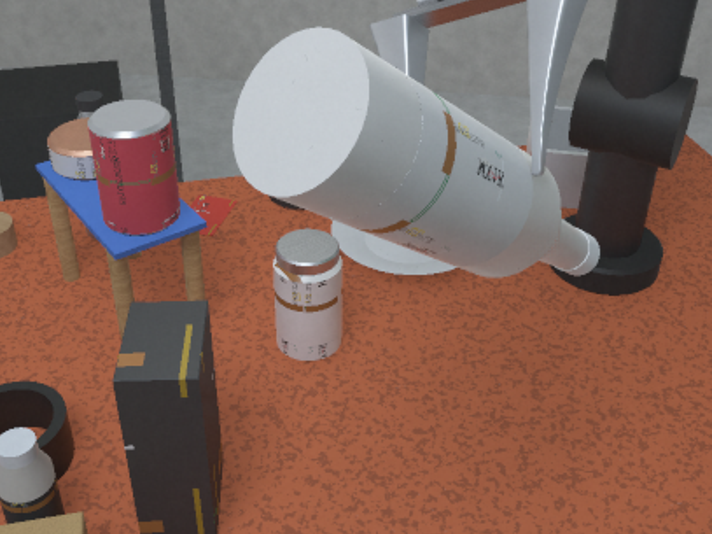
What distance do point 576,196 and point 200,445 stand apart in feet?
2.169

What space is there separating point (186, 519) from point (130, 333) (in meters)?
0.161

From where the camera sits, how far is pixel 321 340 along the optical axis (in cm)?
89.7

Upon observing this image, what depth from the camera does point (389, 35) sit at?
0.543 m

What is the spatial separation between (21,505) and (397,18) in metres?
0.460

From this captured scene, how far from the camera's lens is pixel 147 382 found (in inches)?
24.84

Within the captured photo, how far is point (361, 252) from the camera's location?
1.054 metres

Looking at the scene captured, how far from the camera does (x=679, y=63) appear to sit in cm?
89.1

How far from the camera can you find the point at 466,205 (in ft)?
1.423

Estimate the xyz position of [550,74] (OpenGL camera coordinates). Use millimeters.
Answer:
(103, 103, -479)

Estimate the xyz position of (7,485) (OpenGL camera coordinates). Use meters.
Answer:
(-0.263, -0.165, -0.680)

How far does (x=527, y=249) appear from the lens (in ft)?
1.624

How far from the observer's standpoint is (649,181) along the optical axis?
3.164 ft

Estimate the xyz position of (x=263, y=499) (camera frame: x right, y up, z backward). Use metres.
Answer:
(-0.079, -0.198, -0.775)

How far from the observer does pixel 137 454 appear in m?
0.672

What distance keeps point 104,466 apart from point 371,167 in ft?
1.741
